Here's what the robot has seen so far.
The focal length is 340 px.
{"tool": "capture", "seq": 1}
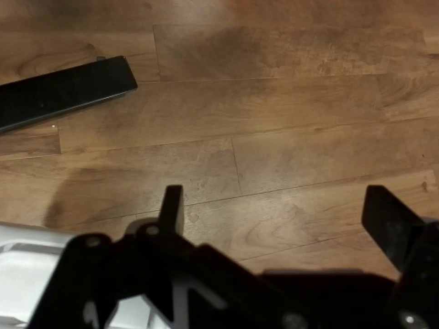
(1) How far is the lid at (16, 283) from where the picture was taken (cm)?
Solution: 16cm
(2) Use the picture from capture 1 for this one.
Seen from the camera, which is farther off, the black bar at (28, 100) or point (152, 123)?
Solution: Point (152, 123)
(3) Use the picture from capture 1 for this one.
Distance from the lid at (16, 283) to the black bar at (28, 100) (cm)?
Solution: 57cm
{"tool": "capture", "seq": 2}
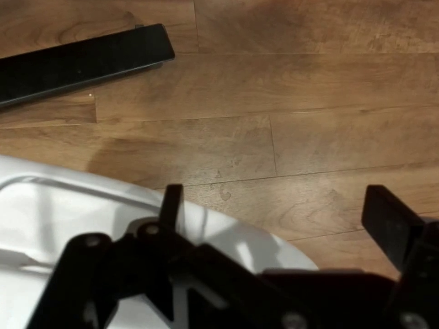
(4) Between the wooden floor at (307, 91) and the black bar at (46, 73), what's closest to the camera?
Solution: The black bar
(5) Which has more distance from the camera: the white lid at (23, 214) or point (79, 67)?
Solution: Point (79, 67)
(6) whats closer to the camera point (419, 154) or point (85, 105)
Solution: Point (85, 105)
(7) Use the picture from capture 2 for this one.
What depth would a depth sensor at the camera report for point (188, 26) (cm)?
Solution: 78cm
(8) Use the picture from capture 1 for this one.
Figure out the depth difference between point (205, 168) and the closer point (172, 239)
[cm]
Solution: 70cm
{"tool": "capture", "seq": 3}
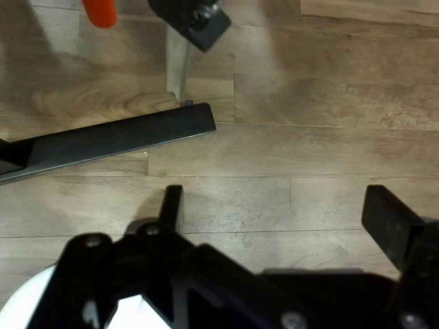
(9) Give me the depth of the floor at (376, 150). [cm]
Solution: 102cm
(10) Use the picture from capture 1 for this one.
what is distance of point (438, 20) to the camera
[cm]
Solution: 117cm
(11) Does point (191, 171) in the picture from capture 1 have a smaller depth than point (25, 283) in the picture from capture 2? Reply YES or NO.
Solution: NO
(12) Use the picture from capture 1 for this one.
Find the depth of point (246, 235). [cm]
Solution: 82cm
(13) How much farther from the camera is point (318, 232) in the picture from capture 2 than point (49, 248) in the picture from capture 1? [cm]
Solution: 63cm
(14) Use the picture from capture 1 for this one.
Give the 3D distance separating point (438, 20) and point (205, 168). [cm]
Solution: 100cm
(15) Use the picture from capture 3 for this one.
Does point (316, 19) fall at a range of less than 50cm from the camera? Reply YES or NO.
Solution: NO
